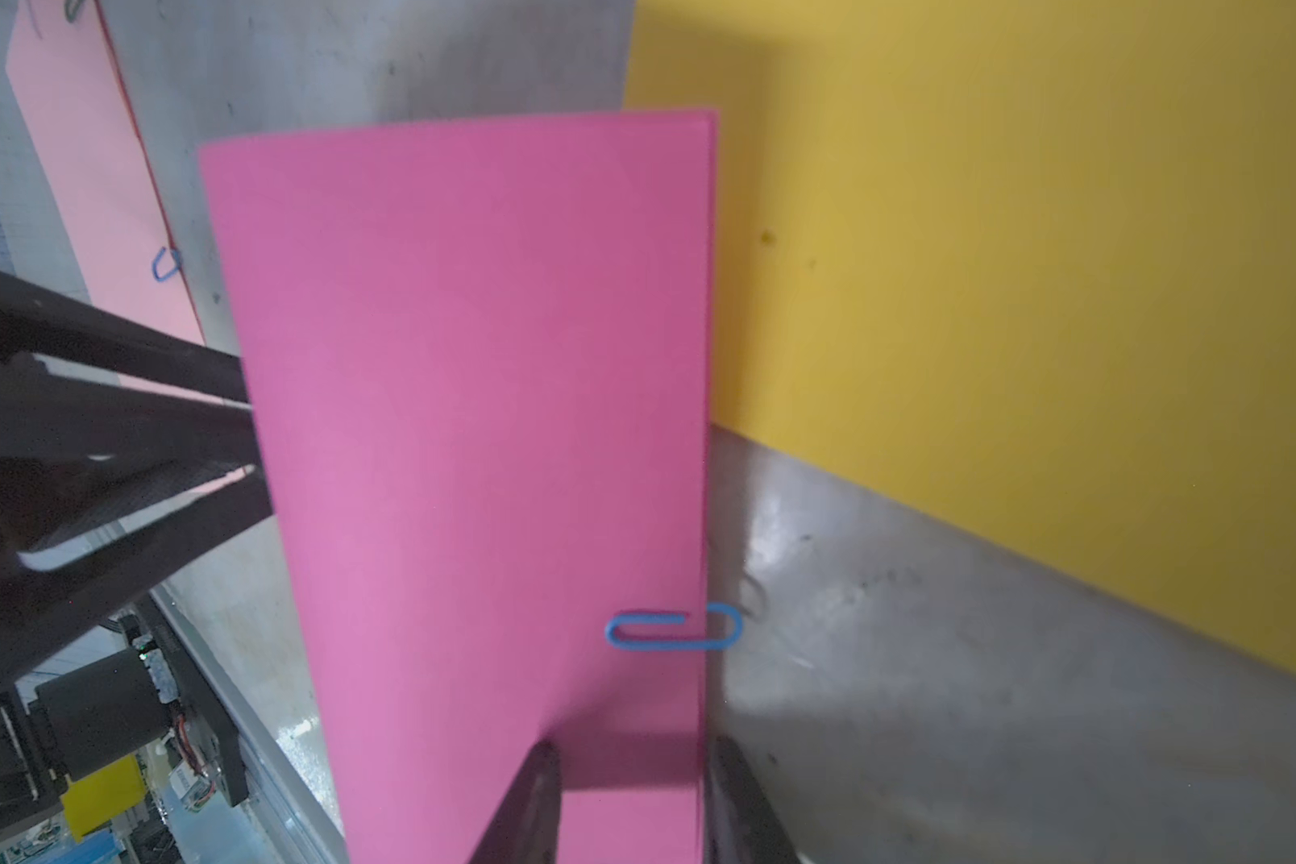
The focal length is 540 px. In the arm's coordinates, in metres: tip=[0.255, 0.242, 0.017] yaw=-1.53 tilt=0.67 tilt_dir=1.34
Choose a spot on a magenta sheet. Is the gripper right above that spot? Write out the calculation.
Magenta sheet: at (471, 270)
Where the gripper would land: (639, 754)
Offset right in the picture ≈ -0.014 m
Offset up in the picture ≈ 0.076 m
Picture right, in the arm's axes = (cos(yaw), sin(yaw)) = (cos(-1.53), sin(-1.53)) = (0.041, -0.999)
Picture up, in the arm's axes = (-sin(yaw), cos(yaw)) = (0.999, 0.041)
Move = offset right × picture right + offset up × picture up = -0.014 × (0.041, -0.999) + 0.076 × (0.999, 0.041) = (0.075, 0.017) m
Target = tip + move = (0.255, 0.242) + (0.075, 0.017) = (0.330, 0.259) m
Length of the move = √(0.075² + 0.017²) = 0.077 m
Lined up (within 0.02 m)? 0.077 ≥ 0.02, so no
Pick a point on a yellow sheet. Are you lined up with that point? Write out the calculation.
Yellow sheet: at (1067, 280)
Where the gripper would land: (639, 754)
Offset right in the picture ≈ 0.046 m
Offset up in the picture ≈ 0.074 m
Picture right, in the arm's axes = (cos(yaw), sin(yaw)) = (cos(-1.53), sin(-1.53)) = (0.041, -0.999)
Picture up, in the arm's axes = (-sin(yaw), cos(yaw)) = (0.999, 0.041)
Move = offset right × picture right + offset up × picture up = 0.046 × (0.041, -0.999) + 0.074 × (0.999, 0.041) = (0.076, -0.043) m
Target = tip + move = (0.255, 0.242) + (0.076, -0.043) = (0.331, 0.199) m
Length of the move = √(0.076² + (-0.043)²) = 0.087 m
Lined up (within 0.02 m)? 0.087 ≥ 0.02, so no
